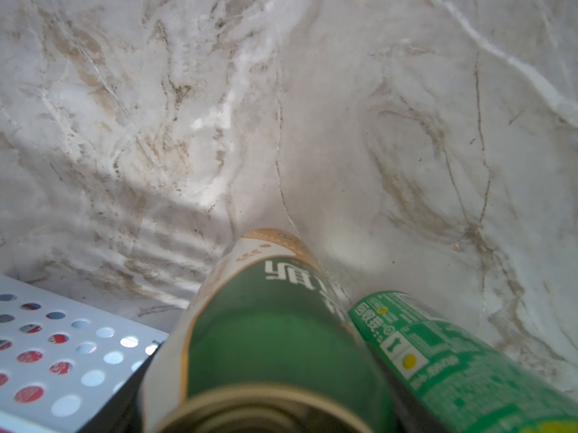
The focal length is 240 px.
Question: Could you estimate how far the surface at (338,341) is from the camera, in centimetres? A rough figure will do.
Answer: 6 centimetres

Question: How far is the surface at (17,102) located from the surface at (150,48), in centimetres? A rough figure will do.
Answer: 9 centimetres

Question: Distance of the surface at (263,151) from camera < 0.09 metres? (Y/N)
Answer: N

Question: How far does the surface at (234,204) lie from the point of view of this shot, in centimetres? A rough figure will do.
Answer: 16 centimetres

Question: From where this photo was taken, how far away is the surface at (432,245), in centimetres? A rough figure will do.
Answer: 17 centimetres

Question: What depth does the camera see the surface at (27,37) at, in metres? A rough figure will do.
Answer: 0.14 metres

